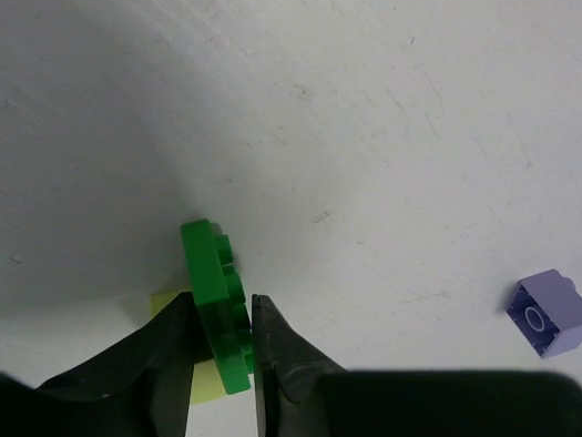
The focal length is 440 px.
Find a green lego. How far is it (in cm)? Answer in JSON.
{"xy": [216, 283], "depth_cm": 12.4}
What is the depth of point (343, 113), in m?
0.12
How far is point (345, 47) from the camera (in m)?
0.11
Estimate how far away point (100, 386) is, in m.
0.07
